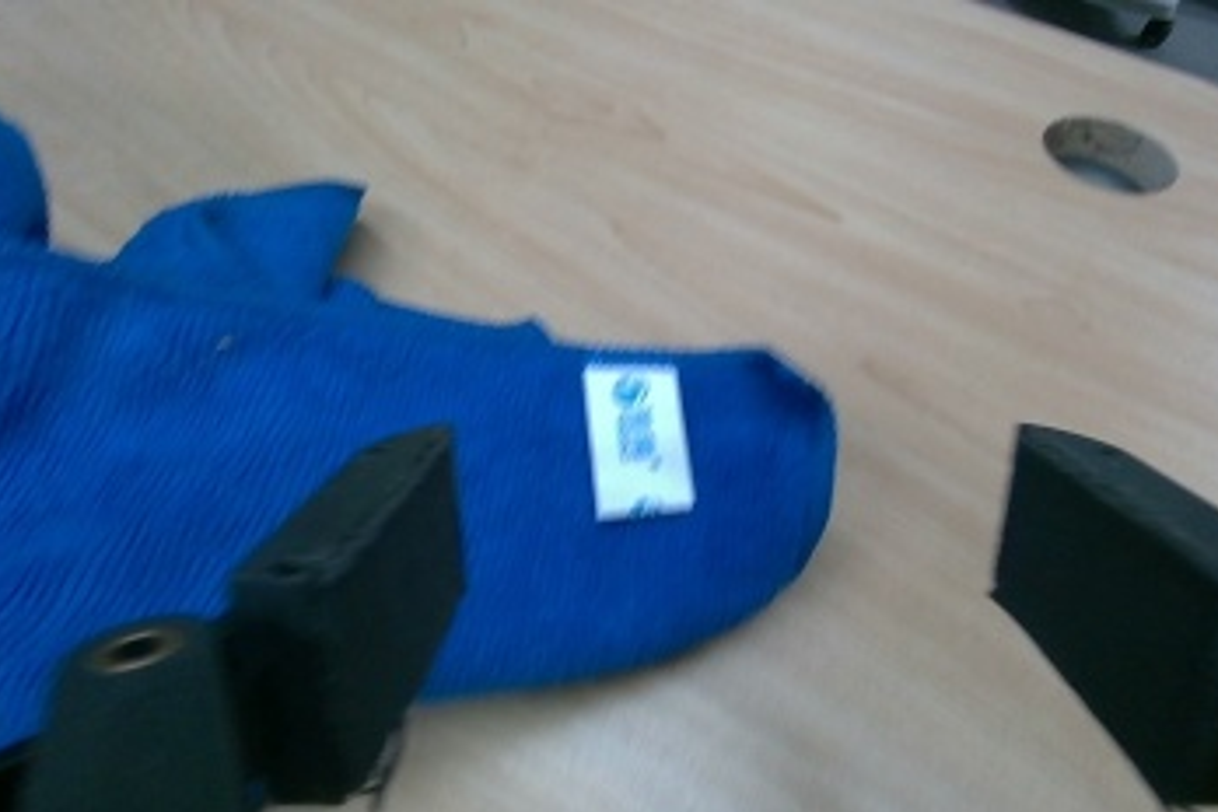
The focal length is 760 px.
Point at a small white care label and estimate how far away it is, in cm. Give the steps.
Pixel: (635, 411)
Edge pixels: (589, 444), (683, 434)
Span in the image = sqrt((683 - 589)**2 + (444 - 434)**2) = 95 px
Real span ~ 2.1 cm
Depth = focal length * real span / span in the image = 760 * 2.1 / 95 = 16.8 cm
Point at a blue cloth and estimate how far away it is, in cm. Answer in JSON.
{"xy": [166, 379], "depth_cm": 16.9}
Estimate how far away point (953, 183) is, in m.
0.268
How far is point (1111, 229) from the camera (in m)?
0.258
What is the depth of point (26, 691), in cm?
13.3
